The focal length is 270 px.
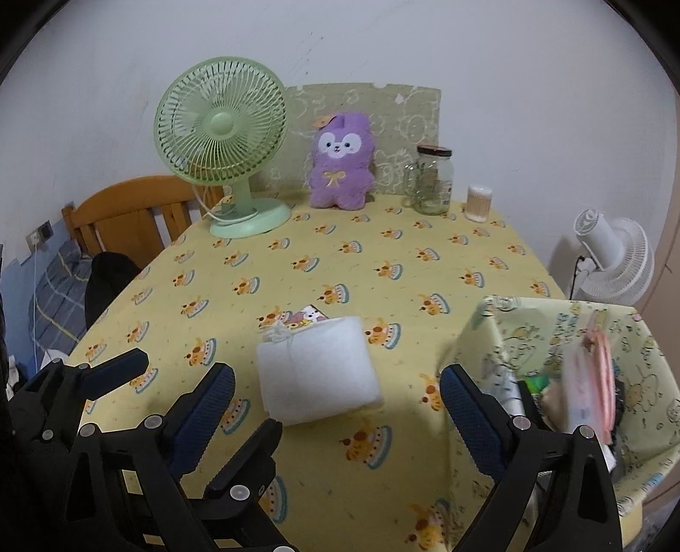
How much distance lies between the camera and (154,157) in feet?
1.970

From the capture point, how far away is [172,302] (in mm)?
310

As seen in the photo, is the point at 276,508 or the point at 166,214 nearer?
the point at 276,508

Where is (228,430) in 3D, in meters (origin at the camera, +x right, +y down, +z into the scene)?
(-0.091, 0.124, 0.174)

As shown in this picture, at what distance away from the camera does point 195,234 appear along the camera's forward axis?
48.4 centimetres

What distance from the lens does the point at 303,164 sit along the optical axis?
608 mm

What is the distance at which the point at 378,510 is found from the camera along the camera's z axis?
123mm

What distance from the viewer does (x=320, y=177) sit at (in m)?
0.520

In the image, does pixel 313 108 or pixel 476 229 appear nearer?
pixel 476 229

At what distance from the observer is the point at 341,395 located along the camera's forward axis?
0.170 meters

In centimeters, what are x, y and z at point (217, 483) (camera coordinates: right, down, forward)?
(-4.3, 7.1, 6.3)

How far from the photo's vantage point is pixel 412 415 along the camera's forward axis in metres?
0.185

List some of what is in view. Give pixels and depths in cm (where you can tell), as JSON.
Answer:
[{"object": "white fan", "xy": [614, 255]}, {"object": "glass jar", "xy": [434, 180]}, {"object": "green desk fan", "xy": [223, 126], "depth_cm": 31.0}, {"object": "purple plush", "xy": [341, 165], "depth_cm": 49.9}, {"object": "wooden chair", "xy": [124, 212], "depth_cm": 68.6}, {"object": "pale patterned fabric bin", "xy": [502, 332]}]

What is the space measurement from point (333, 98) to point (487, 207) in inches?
16.39

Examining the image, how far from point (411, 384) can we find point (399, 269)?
179 mm

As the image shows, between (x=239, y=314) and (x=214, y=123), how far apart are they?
10.69 inches

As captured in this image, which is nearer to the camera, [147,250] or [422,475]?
[422,475]

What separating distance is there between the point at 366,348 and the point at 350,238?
0.267 m
